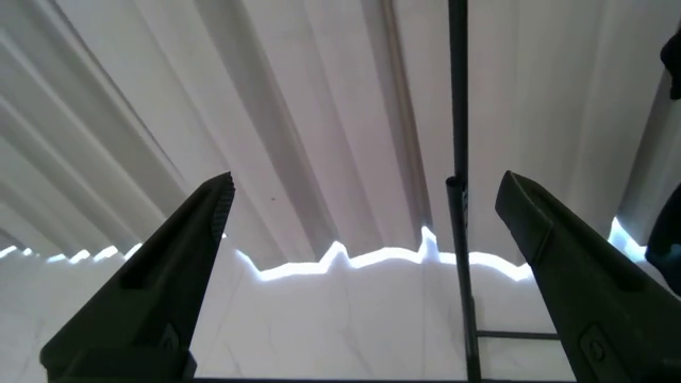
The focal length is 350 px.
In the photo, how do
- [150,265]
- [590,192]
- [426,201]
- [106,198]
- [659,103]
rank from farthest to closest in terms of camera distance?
[106,198] → [426,201] → [590,192] → [659,103] → [150,265]

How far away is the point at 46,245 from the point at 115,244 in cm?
46.6

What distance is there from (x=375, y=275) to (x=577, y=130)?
76.1cm

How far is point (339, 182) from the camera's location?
3.659 feet

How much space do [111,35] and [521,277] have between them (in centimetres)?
138.9

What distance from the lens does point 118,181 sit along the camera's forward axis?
4.457 feet

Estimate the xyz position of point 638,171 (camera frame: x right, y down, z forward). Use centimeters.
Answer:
(79.1, -5.7, 88.8)

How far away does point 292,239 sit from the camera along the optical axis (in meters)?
1.311

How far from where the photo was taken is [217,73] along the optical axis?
89.0 cm

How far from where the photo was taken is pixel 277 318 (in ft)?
4.065

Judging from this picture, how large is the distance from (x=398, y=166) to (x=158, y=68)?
723 millimetres

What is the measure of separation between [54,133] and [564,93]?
157.6cm

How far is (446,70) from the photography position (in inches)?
32.20

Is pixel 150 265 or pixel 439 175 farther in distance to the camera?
pixel 439 175

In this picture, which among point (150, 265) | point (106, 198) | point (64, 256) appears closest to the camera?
point (150, 265)

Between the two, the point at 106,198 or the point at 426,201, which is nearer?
the point at 426,201

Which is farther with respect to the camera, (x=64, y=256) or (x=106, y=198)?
(x=64, y=256)

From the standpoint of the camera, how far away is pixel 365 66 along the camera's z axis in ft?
2.765

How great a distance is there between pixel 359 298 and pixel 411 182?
0.447m

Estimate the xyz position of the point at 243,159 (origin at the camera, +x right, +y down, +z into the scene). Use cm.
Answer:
(-29.2, -10.8, 108.8)

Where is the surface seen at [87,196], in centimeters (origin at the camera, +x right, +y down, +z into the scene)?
(-103.7, 1.2, 143.5)

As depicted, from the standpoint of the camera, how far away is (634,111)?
0.771 m

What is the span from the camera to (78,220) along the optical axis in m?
1.572
